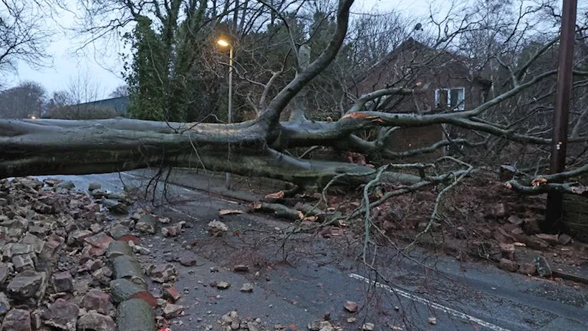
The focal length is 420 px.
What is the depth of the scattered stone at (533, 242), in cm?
599.2
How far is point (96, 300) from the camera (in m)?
3.270
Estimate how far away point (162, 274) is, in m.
4.477
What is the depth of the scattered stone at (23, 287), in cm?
316.6
